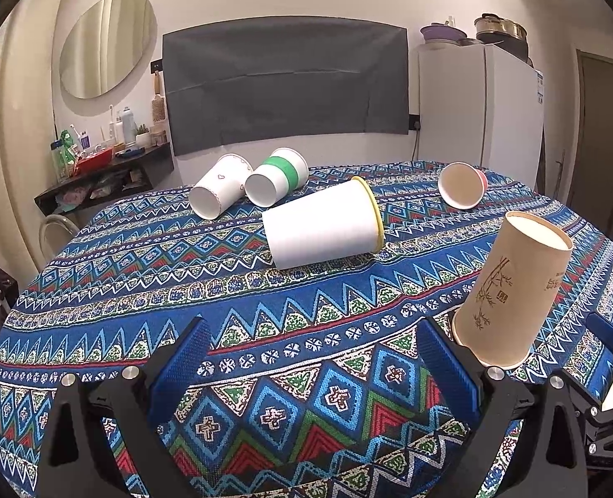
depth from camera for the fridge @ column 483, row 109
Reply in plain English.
I'd estimate 71.7 centimeters.
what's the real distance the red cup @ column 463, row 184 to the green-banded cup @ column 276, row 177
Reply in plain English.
~28.1 centimeters
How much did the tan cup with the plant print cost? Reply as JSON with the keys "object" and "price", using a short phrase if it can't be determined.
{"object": "tan cup with plant print", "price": "cannot be told from the photo"}
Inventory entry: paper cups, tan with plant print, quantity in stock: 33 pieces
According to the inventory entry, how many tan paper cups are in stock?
33 pieces
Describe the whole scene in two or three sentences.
A table covered with a blue geometric-patterned cloth fills most of the view, with several cups on it and two dark gripper fingers with blue pads at the bottom. Behind it, a dark panel or cover hangs on a pale wall, with a round mirror and a cluttered shelf on the left. On the right stands a white fridge with bowls and pots on top.
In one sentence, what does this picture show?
A robot gripper reaches over a table with a patterned cloth, where several cups are scattered.
